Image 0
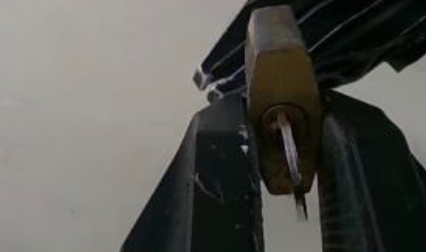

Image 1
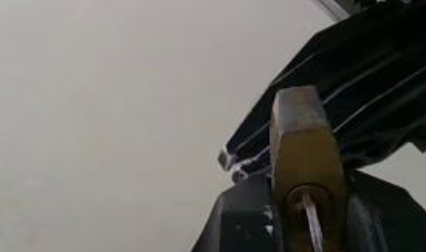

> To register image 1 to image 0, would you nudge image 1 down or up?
up
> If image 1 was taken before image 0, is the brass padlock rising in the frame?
yes
